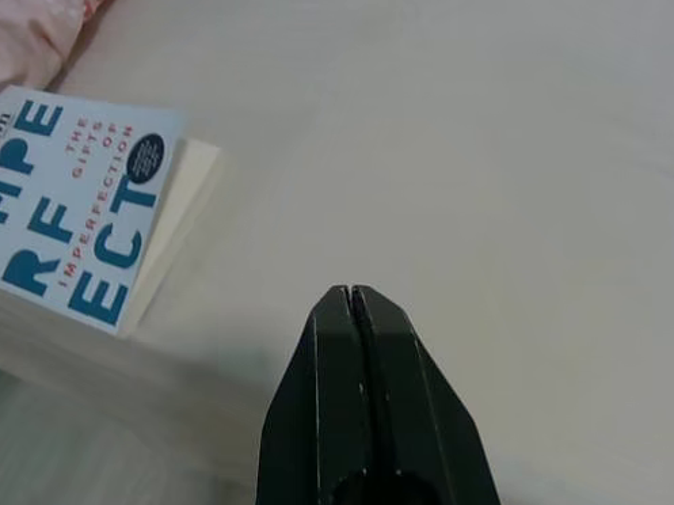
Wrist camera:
Relative to the camera, the surface at (204, 137) sits at a depth of 39.6 cm.
The range from the camera to the surface at (388, 136) is 38.2 cm.
The distance from the surface at (46, 230) to the surface at (388, 136) is 24.0 cm.
Of the surface at (46, 230) and the surface at (361, 35), the one with the larger depth is the surface at (361, 35).
Looking through the camera, the surface at (613, 502) is about 26.7 cm away.
Measured from the camera, the surface at (250, 378) is 31.0 cm away.
